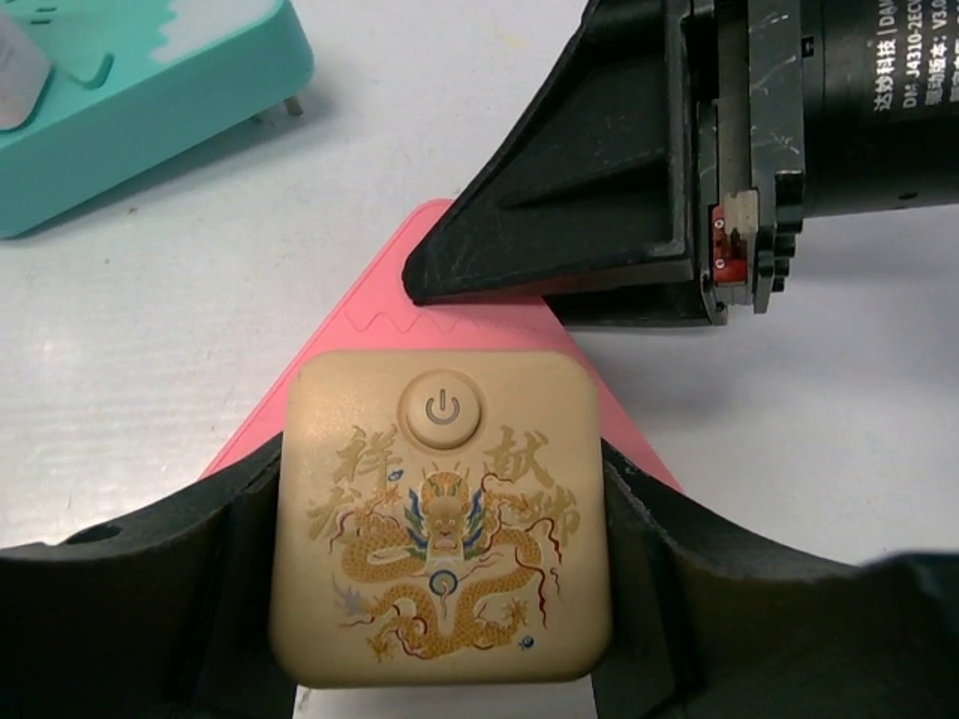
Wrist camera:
Q1. From the camera's point of view, is the pink triangular power strip or the beige cube adapter at (441, 560) farther away?
A1. the pink triangular power strip

Q2. What's the minimum gripper opening that fits around the beige cube adapter at (441, 560) in mm? Roughly is fine.
A2. around 55 millimeters

